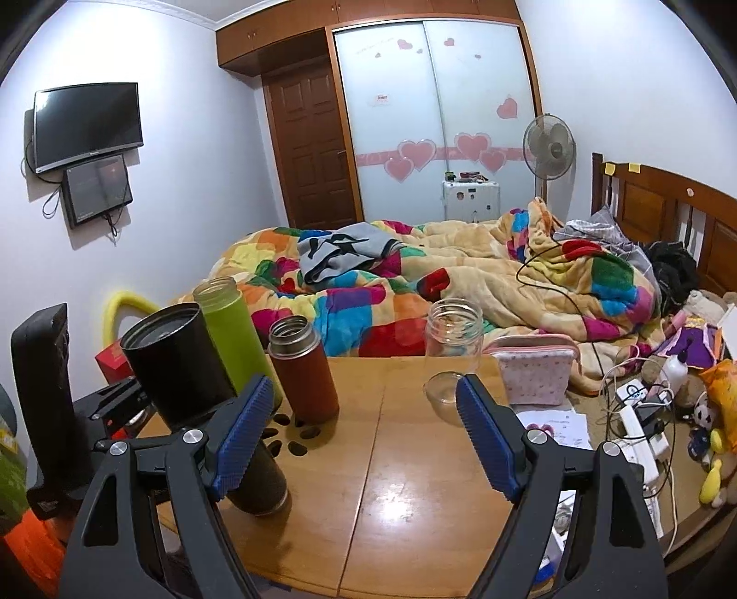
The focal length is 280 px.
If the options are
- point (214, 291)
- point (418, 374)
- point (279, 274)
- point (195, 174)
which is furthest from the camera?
point (195, 174)

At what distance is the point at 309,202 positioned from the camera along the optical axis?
283.8 cm

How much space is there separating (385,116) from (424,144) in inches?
14.46

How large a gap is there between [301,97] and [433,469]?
3109 millimetres

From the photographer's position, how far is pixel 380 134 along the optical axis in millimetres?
1900

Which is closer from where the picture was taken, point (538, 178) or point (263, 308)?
point (263, 308)

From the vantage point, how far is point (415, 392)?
0.35 m

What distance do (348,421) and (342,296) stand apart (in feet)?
1.28

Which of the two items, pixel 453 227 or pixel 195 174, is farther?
pixel 195 174

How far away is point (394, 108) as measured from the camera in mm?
1772

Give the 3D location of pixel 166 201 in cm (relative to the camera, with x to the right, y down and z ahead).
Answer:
(-123.6, -66.5, 140.4)

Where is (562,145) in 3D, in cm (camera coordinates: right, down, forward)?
(122.0, -97.6, 119.9)

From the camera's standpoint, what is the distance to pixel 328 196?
276.9 cm

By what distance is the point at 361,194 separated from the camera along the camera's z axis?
217.4 cm

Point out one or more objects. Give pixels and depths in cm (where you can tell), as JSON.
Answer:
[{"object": "pink pouch", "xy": [539, 369], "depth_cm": 44.4}, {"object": "lime green bottle", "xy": [231, 337], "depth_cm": 29.1}, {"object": "colourful blanket", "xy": [461, 286], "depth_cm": 63.8}, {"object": "clear glass jar", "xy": [454, 355]}, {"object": "brown thermos", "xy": [304, 369], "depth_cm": 28.6}]

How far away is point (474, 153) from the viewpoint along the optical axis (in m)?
1.82

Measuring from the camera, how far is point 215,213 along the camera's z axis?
6.266ft

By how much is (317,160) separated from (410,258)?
2272 millimetres
